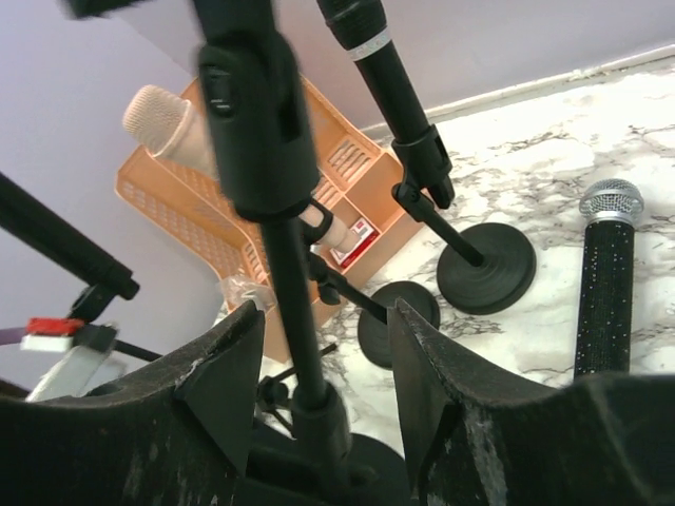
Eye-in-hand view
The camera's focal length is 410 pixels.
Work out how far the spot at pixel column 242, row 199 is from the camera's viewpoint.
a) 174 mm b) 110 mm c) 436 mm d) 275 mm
b)
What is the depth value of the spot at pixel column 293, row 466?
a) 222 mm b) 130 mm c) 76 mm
a)
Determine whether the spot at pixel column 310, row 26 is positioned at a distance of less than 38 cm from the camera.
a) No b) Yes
a)
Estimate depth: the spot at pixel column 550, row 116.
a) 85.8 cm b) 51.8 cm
b)
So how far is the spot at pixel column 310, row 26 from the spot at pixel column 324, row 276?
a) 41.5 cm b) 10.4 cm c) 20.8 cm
a)
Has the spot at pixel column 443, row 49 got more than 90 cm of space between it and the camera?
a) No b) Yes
a)
